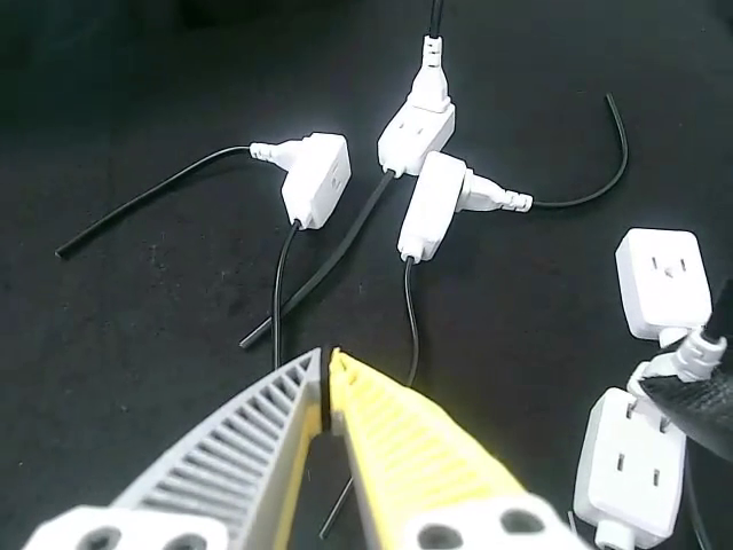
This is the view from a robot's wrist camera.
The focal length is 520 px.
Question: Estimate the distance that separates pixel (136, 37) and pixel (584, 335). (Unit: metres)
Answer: 0.378

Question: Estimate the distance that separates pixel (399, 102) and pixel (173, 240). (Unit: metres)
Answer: 0.164

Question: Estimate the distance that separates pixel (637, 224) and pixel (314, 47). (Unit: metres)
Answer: 0.246

